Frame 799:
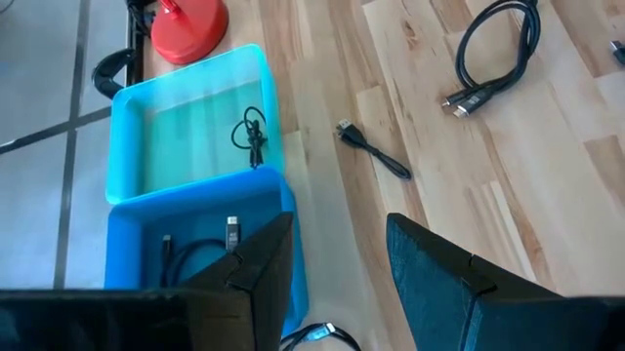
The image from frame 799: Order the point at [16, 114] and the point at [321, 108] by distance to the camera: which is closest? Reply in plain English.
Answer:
The point at [321, 108] sits closer.
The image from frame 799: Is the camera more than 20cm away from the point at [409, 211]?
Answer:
Yes.
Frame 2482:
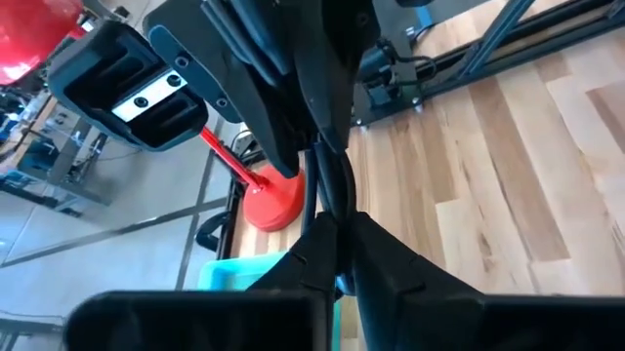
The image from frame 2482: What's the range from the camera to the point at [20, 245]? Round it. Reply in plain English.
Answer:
It's about 398cm away.
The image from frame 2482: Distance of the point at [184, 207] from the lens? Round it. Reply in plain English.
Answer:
I'd estimate 255cm.
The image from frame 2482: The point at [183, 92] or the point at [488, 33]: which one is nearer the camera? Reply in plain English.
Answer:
It looks like the point at [183, 92] is nearer.
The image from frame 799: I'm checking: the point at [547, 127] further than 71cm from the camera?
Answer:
No.
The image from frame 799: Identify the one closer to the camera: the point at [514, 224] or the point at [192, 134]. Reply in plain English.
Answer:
That would be the point at [514, 224].
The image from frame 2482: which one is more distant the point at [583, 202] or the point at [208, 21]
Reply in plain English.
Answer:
The point at [583, 202], I'd say.
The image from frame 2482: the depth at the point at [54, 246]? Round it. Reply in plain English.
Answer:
The depth is 348cm.
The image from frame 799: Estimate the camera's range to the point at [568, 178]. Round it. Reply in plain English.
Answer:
Close to 34cm.
